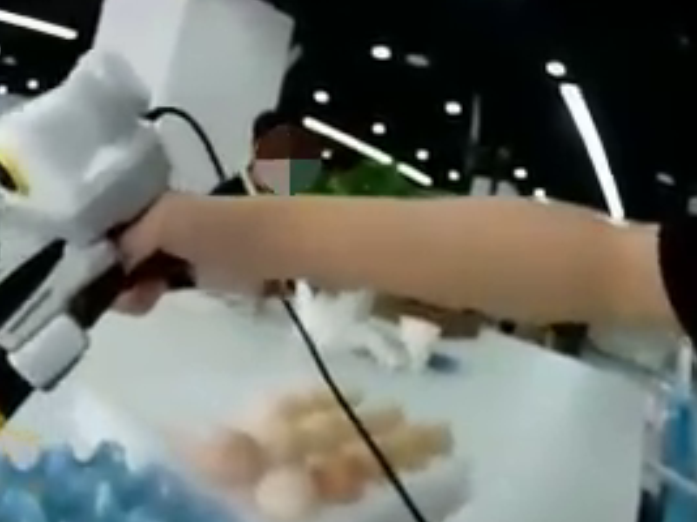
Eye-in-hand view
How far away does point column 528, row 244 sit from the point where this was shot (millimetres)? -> Roughly 310 mm.
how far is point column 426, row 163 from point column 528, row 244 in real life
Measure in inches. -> Straight line: 209.6 in.
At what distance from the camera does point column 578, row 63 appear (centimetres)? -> The camera is 395.0 cm from point column 578, row 63.
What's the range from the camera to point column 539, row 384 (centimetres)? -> Roughly 114.4 cm.
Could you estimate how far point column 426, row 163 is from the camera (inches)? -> Roughly 216.4 in.
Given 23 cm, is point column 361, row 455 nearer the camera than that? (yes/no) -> No.
